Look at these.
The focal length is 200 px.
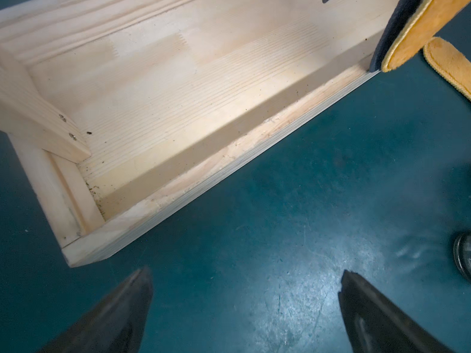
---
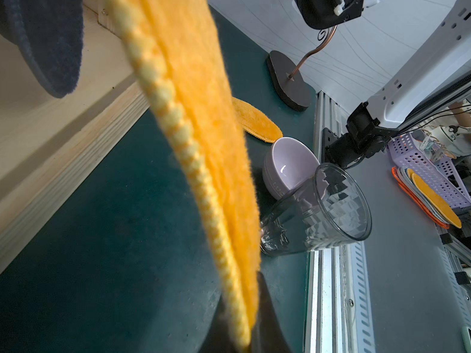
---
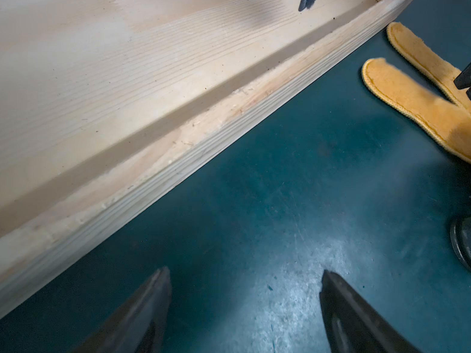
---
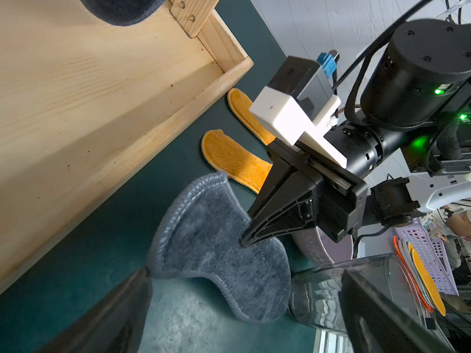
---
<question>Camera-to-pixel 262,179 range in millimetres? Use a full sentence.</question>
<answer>The camera is separated from pixel 262,179 by 323 mm.</answer>
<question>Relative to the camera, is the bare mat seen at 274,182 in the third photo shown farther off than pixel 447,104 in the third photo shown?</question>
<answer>no</answer>
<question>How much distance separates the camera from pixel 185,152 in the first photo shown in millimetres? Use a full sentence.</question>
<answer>The depth of pixel 185,152 in the first photo shown is 232 mm.</answer>
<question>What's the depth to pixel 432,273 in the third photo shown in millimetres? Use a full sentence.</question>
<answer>The estimated depth of pixel 432,273 in the third photo shown from the camera is 194 mm.</answer>
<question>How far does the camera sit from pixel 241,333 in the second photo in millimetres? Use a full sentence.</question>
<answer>The distance from the camera to pixel 241,333 in the second photo is 60 mm.</answer>
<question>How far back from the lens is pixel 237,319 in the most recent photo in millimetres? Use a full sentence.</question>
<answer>Pixel 237,319 in the most recent photo is at a depth of 228 mm.</answer>
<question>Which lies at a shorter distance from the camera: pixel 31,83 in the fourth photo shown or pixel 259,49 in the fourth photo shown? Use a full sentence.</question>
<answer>Between pixel 31,83 in the fourth photo shown and pixel 259,49 in the fourth photo shown, the one more in the foreground is pixel 31,83 in the fourth photo shown.</answer>
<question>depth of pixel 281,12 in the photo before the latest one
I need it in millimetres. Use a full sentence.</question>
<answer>The depth of pixel 281,12 in the photo before the latest one is 243 mm.</answer>
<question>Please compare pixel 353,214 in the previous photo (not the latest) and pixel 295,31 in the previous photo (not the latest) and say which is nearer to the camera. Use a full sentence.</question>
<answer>Pixel 353,214 in the previous photo (not the latest) and pixel 295,31 in the previous photo (not the latest) differ in depth, and the closer of them is pixel 353,214 in the previous photo (not the latest).</answer>
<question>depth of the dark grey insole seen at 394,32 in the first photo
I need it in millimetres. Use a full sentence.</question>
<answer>The distance from the camera to the dark grey insole seen at 394,32 in the first photo is 168 mm.</answer>
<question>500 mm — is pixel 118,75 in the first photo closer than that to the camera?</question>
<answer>yes</answer>
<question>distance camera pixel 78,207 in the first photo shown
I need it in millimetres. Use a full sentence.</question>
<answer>Pixel 78,207 in the first photo shown is at a depth of 179 mm.</answer>
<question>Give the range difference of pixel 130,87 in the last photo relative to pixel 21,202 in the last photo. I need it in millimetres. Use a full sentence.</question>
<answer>Taking pixel 21,202 in the last photo as the reference, pixel 130,87 in the last photo is farther away by 80 mm.</answer>
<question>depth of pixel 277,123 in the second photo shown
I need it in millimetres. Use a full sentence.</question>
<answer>The camera's distance to pixel 277,123 in the second photo shown comes out to 464 mm.</answer>
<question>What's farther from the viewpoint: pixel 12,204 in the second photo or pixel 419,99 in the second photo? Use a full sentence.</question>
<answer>In terms of distance to the camera, between pixel 12,204 in the second photo and pixel 419,99 in the second photo the larger belongs to pixel 419,99 in the second photo.</answer>
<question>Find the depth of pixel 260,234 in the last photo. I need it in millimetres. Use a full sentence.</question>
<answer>The camera sees pixel 260,234 in the last photo at a depth of 189 mm.</answer>
